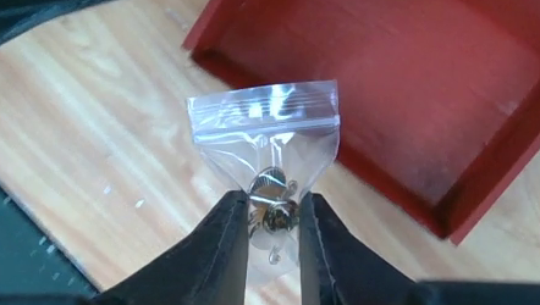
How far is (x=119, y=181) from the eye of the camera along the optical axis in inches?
9.50

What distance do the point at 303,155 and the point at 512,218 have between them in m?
0.104

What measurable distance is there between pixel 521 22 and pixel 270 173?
4.25 inches

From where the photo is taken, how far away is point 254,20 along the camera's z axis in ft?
0.713

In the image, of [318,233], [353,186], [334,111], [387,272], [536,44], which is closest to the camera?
[387,272]

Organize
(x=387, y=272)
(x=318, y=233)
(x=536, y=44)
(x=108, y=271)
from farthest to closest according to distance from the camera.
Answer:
(x=108, y=271)
(x=536, y=44)
(x=318, y=233)
(x=387, y=272)

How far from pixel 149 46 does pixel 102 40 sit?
0.88 inches

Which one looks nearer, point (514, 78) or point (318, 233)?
point (318, 233)

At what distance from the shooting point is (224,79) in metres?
0.209

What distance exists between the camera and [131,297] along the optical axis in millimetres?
77

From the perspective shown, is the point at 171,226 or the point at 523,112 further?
the point at 171,226

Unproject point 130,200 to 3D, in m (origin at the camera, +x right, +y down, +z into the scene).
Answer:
(-0.064, 0.022, 0.242)

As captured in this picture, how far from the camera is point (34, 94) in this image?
0.793ft

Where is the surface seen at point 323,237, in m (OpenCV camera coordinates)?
(0.011, 0.017, 0.107)

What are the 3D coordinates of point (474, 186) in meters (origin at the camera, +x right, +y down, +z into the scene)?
(0.081, 0.013, 0.206)

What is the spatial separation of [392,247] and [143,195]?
0.113 metres

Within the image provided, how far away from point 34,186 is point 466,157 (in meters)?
0.195

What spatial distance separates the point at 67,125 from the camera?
241 millimetres

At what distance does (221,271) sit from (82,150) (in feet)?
0.556

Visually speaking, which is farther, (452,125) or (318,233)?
(452,125)

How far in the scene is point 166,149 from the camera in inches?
9.25

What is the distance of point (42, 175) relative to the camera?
0.247 metres

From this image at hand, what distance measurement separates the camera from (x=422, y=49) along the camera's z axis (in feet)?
0.683
